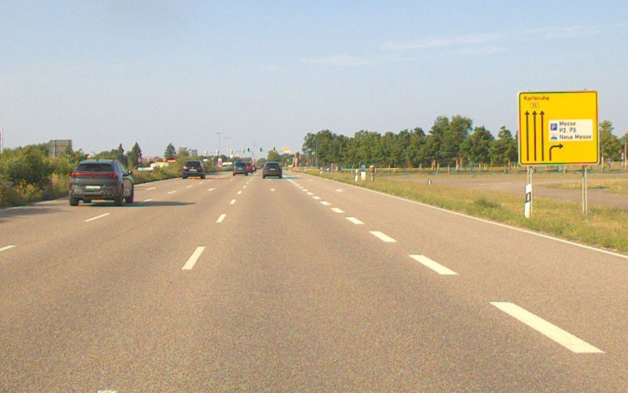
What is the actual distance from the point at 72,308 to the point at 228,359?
10.9 ft

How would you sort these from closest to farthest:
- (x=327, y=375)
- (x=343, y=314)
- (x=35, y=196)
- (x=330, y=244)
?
1. (x=327, y=375)
2. (x=343, y=314)
3. (x=330, y=244)
4. (x=35, y=196)

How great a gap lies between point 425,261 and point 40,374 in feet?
31.5

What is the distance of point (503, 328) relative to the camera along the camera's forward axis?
9634 millimetres

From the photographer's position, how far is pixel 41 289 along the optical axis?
12.4m

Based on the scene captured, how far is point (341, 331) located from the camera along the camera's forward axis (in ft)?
30.8

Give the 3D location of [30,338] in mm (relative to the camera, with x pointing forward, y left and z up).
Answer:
(8977, 2531, -1203)

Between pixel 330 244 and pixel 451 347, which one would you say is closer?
pixel 451 347

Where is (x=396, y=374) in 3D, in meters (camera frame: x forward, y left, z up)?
(7.59, -0.62, -1.27)

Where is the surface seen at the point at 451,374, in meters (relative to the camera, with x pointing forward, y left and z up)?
(7.56, -1.03, -1.27)

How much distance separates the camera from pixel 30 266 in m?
15.1

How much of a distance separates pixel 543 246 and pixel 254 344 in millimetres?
11647

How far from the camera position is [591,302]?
1149cm

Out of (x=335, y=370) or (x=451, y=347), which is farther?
(x=451, y=347)

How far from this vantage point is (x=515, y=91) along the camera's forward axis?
31.1 m

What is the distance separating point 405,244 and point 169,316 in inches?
402

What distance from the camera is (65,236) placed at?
21.2m

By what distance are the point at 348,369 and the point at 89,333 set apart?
272 cm

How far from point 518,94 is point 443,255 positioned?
1489 cm

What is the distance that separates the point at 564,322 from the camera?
32.9 feet

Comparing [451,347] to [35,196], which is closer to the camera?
[451,347]

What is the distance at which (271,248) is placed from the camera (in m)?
18.7

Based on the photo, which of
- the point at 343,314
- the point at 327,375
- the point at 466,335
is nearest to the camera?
the point at 327,375
